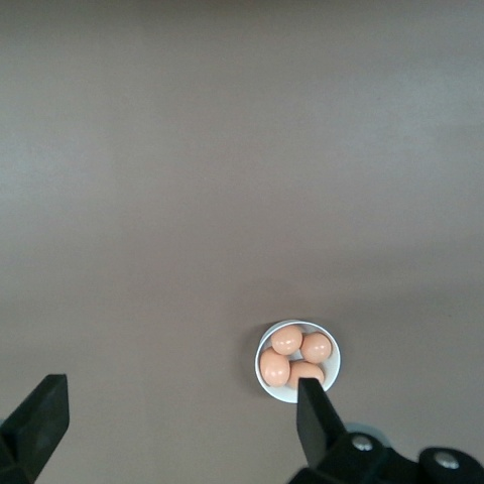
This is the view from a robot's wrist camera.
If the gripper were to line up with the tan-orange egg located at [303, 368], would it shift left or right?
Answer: right
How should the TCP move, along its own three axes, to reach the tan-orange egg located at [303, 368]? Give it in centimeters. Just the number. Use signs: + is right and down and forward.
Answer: (14.0, 15.5, 35.7)
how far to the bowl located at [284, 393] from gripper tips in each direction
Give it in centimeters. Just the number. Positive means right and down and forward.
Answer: (11.6, 19.4, 36.0)
